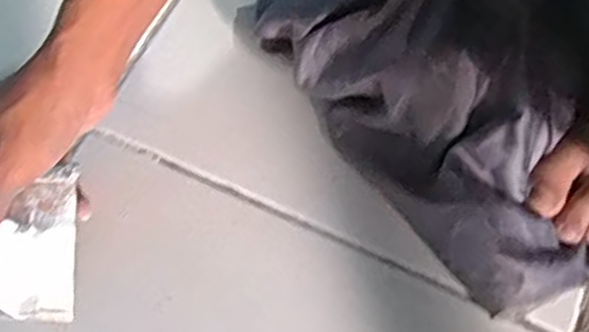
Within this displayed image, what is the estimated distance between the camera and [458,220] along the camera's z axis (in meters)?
0.408

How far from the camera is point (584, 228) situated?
440 mm

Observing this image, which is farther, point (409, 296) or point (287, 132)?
point (287, 132)

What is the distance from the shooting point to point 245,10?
0.513 metres

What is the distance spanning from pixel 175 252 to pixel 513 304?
7.60 inches

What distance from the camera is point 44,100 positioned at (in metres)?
0.349

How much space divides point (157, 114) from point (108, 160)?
0.152 feet

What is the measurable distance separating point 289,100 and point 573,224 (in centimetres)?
18.6

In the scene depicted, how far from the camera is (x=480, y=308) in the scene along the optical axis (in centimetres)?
42.1

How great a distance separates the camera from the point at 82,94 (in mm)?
359

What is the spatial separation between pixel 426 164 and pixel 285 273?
0.347 feet

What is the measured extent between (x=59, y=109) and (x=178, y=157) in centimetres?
11.6

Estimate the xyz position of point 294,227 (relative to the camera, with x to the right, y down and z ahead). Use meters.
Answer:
(0.000, 0.037, 0.438)

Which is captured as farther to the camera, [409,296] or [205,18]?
[205,18]

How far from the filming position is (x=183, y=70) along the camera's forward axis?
48.9 centimetres

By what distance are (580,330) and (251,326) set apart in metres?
0.185

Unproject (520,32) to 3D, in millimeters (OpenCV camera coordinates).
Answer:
(129, -77, 428)

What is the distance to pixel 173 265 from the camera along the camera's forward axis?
424mm

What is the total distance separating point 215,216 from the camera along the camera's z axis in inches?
17.34

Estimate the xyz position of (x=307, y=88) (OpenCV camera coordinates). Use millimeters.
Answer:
(7, -47, 443)

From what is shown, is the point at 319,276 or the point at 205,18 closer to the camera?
the point at 319,276
